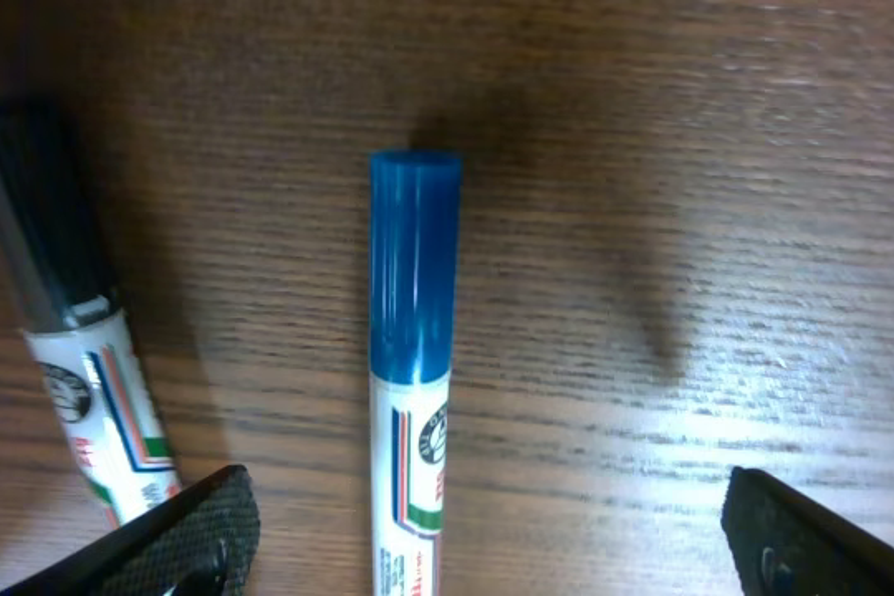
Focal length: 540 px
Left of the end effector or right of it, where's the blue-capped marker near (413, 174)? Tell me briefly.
Confirmed: left.
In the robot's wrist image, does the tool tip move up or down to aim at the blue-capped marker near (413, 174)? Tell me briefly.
Direction: up.
